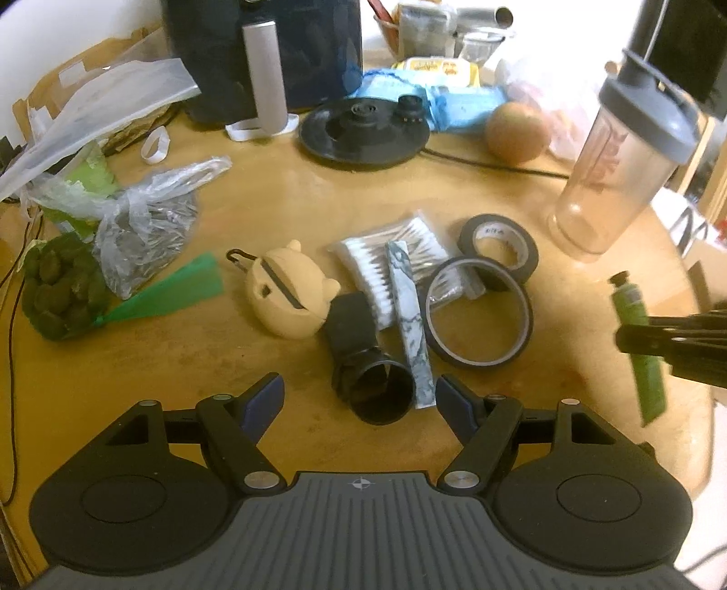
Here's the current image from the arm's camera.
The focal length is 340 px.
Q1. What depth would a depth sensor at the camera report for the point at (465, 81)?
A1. around 35.9 centimetres

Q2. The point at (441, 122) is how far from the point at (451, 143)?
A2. around 2.8 centimetres

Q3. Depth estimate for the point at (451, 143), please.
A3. around 34.4 centimetres

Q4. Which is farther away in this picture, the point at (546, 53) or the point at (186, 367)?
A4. the point at (546, 53)

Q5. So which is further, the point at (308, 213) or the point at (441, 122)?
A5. the point at (441, 122)

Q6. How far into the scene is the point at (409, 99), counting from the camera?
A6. around 32.5 centimetres

